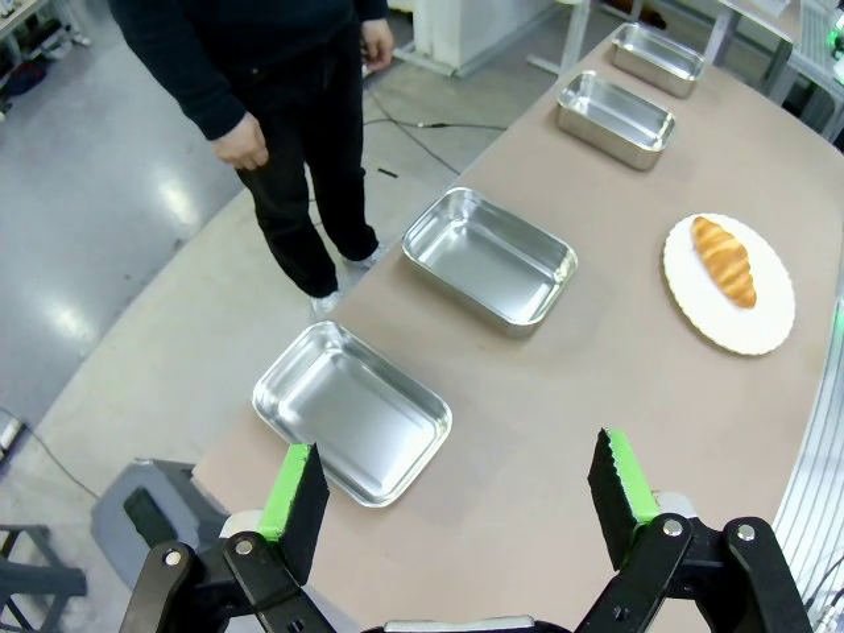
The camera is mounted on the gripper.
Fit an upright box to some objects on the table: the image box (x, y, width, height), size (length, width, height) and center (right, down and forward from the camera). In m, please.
1. silver metal tray: [253, 322, 199, 186], [0.182, 0.132, 0.050], [-0.074, 0.101, 0.489] m
2. silver metal tray: [404, 187, 174, 151], [0.185, 0.138, 0.051], [0.075, -0.064, 0.566] m

